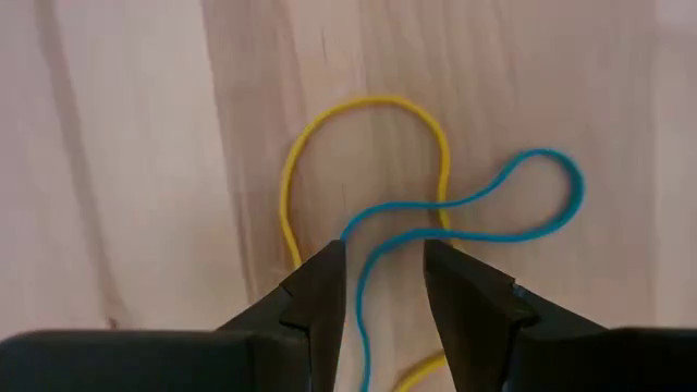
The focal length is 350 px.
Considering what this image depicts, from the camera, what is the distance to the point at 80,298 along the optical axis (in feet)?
0.365

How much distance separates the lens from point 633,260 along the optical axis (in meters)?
0.119

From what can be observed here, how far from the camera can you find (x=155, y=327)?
0.114m

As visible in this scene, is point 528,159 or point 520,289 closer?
point 520,289

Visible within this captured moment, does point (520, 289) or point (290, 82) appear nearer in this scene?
point (520, 289)

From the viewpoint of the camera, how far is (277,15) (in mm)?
103

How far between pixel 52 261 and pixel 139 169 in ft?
0.134

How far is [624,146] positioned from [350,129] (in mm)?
90

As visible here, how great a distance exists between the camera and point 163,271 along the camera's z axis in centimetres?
11.1

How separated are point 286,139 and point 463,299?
0.221ft

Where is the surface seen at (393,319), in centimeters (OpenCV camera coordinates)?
(1.4, 4.0, 11.8)

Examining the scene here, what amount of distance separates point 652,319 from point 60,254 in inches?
7.84

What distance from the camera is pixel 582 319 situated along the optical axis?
6.1 cm

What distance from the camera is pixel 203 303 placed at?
0.113 metres

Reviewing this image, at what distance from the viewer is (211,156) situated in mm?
107

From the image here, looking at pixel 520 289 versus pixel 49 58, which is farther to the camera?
pixel 49 58

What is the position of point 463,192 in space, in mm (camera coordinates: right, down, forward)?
(36, -2, 113)
